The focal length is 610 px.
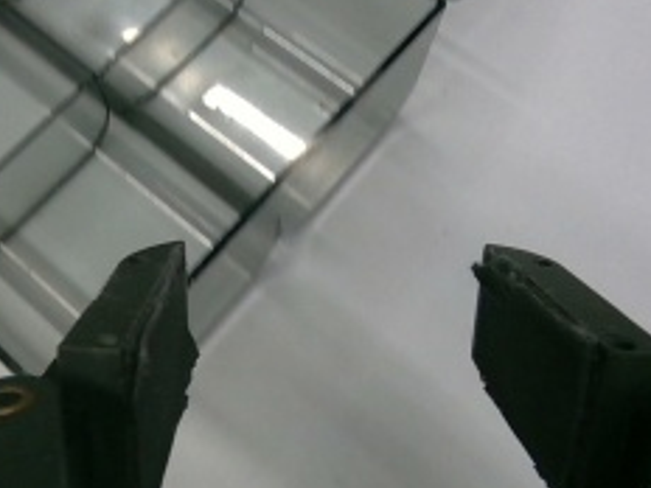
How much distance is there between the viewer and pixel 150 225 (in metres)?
0.167

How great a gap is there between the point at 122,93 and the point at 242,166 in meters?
0.044

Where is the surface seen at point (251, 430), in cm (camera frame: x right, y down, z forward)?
(-1.9, 4.7, 15.2)

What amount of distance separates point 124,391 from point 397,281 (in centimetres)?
10.9

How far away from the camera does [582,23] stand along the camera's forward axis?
20.0 centimetres

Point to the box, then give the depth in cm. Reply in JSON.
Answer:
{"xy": [108, 130], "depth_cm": 17.5}

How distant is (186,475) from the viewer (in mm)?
147

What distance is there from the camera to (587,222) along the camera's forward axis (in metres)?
0.177

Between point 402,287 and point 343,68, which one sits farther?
point 343,68

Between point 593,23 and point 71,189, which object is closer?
point 71,189

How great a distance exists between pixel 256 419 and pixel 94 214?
72 mm

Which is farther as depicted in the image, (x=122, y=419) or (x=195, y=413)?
(x=195, y=413)

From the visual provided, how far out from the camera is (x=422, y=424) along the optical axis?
0.510 ft

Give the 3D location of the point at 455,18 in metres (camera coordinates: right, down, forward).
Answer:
(0.041, -0.071, 0.198)

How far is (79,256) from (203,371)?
0.154 ft

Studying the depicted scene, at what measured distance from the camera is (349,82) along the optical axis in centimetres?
18.6

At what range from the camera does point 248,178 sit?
173 mm

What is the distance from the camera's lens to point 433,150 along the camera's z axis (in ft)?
0.595
